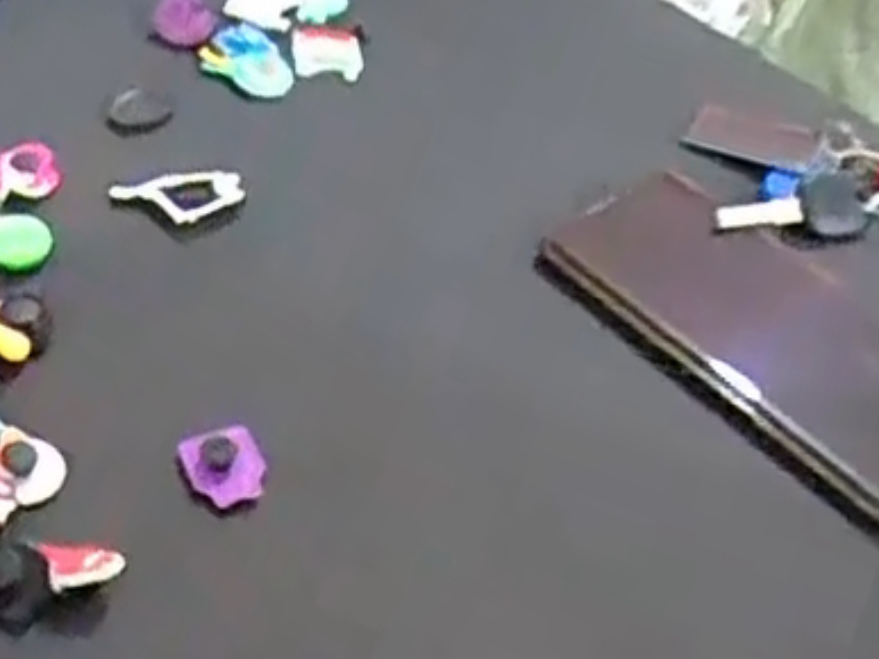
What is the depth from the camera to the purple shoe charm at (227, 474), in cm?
43.4
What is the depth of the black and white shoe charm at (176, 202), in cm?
51.8
